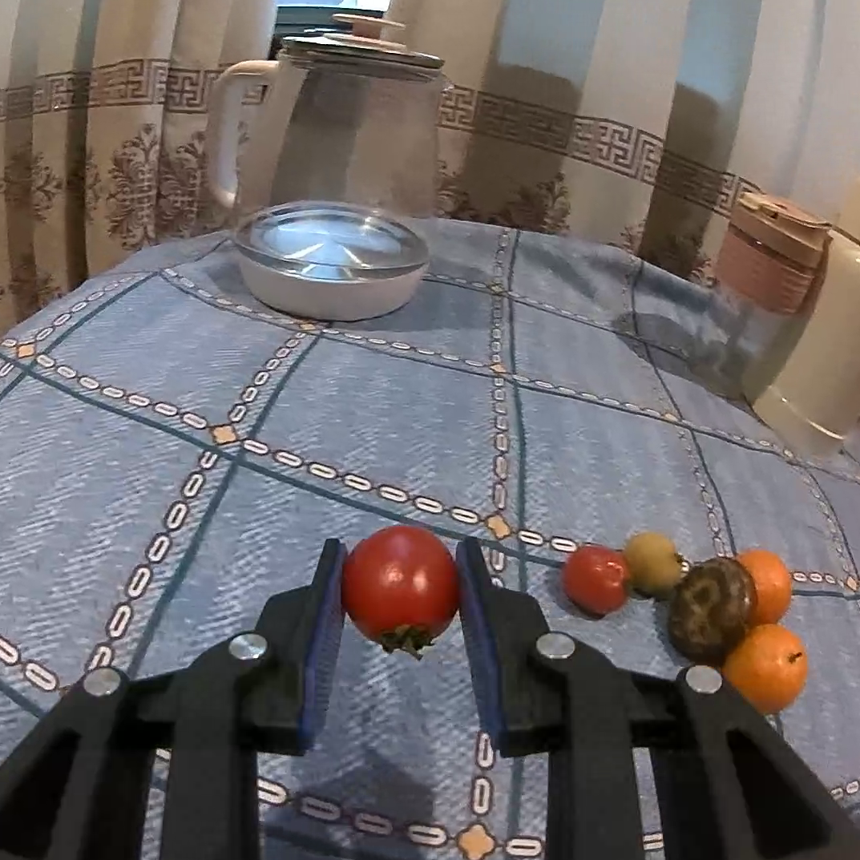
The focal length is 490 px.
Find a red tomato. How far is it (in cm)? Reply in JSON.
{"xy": [400, 582], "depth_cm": 10.5}
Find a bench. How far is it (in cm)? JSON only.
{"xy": [86, 474], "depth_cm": 17.2}
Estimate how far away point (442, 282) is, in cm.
40.4
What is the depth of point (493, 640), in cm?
7.9
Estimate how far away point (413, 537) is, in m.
0.114
